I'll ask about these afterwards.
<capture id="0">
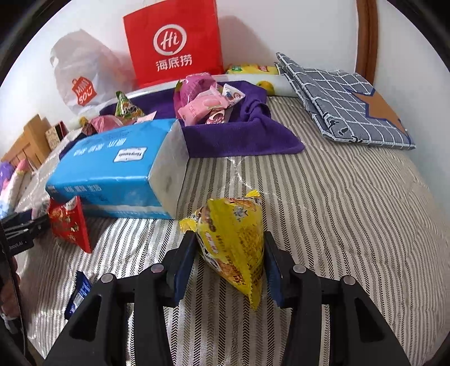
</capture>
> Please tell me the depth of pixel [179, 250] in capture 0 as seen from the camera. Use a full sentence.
Pixel [179, 250] in capture 0 sits 9.0 centimeters from the camera.
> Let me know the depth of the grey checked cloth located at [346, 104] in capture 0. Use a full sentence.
The estimated depth of the grey checked cloth located at [346, 104] in capture 0 from the camera is 24.3 centimeters.
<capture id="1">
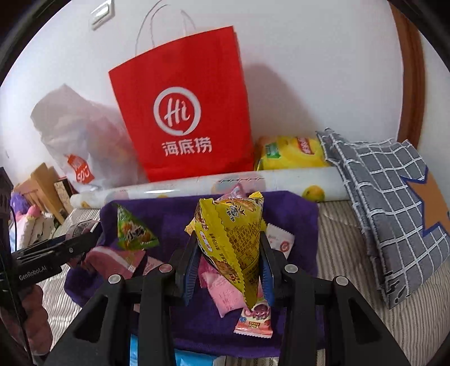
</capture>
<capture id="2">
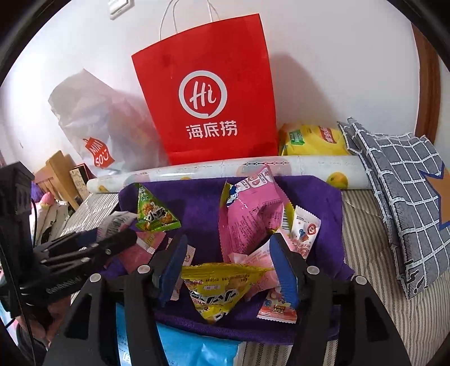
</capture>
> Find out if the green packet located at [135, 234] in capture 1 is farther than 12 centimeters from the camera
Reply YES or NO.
YES
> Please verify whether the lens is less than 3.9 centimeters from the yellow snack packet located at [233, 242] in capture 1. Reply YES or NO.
NO
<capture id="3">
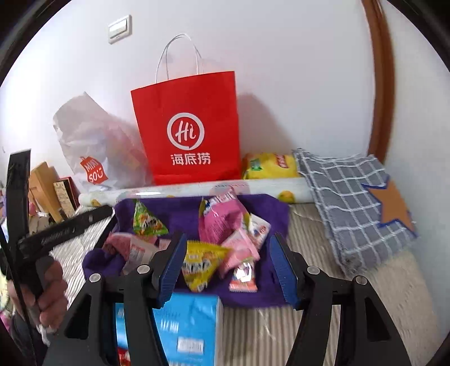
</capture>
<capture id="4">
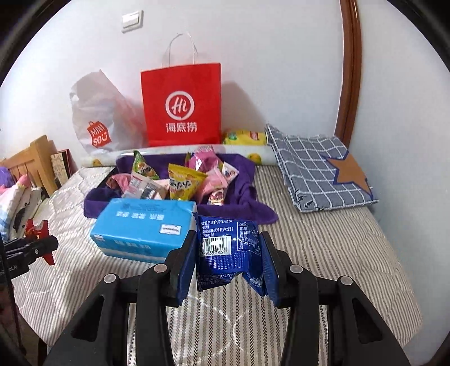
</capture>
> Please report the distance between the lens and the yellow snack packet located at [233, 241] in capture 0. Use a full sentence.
In camera coordinates, the yellow snack packet located at [233, 241] in capture 0 has a depth of 8.5 centimeters.
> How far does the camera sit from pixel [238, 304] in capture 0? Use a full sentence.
Judging by eye, pixel [238, 304] in capture 0 is 9.5 centimeters from the camera.
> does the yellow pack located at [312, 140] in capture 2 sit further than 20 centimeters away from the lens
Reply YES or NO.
YES
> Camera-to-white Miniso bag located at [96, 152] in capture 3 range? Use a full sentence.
The white Miniso bag located at [96, 152] in capture 3 has a depth from the camera of 32.3 centimeters.
